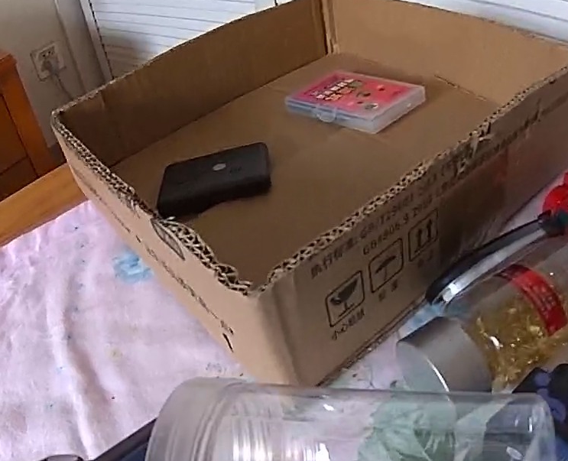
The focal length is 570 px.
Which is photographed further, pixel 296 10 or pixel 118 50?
pixel 118 50

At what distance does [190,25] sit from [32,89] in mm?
582

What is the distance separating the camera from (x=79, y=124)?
367 millimetres

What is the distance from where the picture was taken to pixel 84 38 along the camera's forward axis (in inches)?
56.73

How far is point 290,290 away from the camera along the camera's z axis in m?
0.197

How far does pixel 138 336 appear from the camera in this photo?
290 mm

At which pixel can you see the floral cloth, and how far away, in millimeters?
[76,326], 304 millimeters

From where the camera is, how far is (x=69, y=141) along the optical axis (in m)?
0.314

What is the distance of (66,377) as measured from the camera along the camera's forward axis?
0.276 meters

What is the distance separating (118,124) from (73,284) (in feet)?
0.399

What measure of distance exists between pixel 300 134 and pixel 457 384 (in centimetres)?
22.6

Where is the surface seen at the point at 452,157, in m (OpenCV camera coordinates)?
(0.070, -0.032, 0.231)

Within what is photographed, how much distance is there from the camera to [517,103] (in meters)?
0.249

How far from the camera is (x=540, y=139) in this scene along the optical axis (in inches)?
11.00

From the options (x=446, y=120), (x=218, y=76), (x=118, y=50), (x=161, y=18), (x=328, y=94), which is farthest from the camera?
(x=118, y=50)

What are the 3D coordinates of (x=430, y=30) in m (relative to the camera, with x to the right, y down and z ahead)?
(0.101, -0.146, 0.384)

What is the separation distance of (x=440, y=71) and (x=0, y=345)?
349mm

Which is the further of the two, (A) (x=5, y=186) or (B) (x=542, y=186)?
(A) (x=5, y=186)
